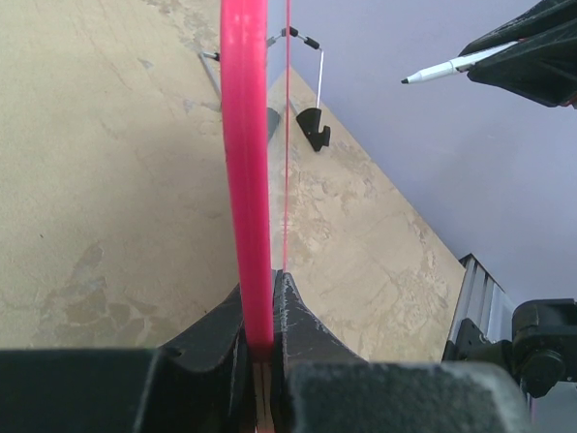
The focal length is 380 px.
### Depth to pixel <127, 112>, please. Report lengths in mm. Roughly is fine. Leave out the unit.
392

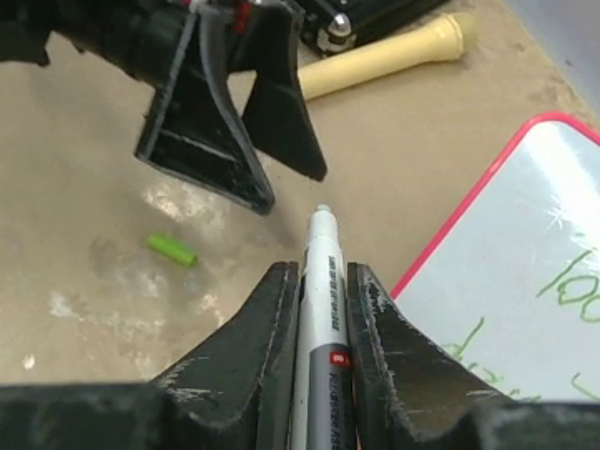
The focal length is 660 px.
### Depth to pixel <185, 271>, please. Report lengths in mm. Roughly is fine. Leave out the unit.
544

